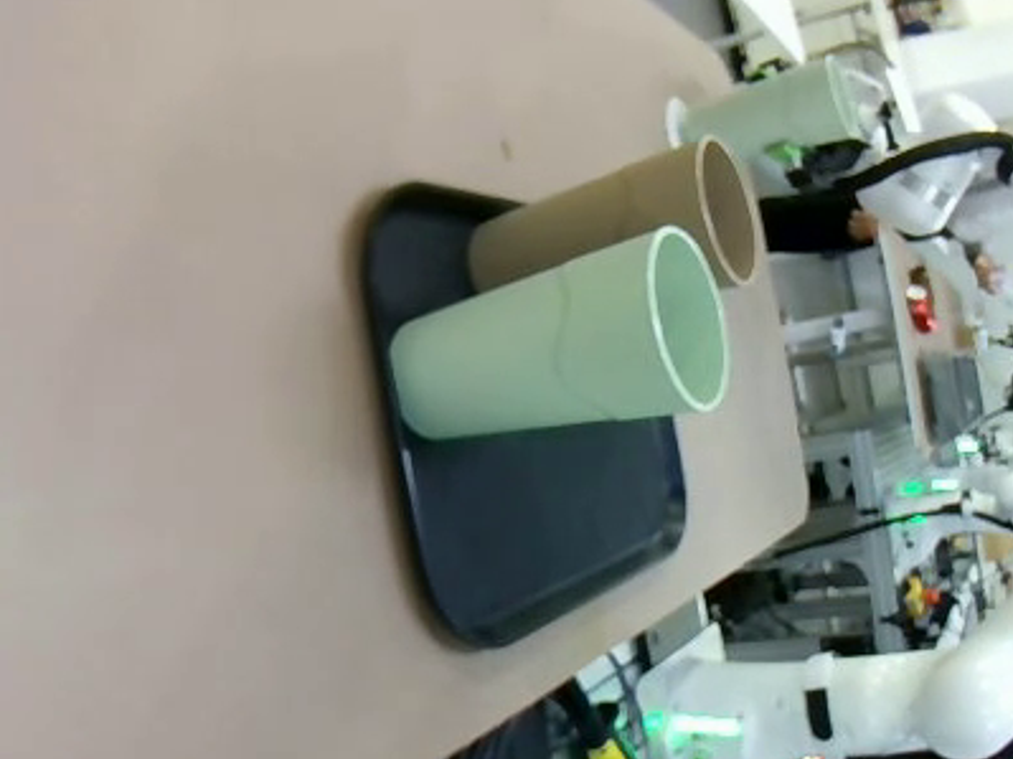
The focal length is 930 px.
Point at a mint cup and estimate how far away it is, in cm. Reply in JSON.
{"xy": [613, 333], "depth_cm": 39.2}
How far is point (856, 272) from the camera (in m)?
3.18
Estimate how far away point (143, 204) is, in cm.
33.5
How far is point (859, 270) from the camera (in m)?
3.18
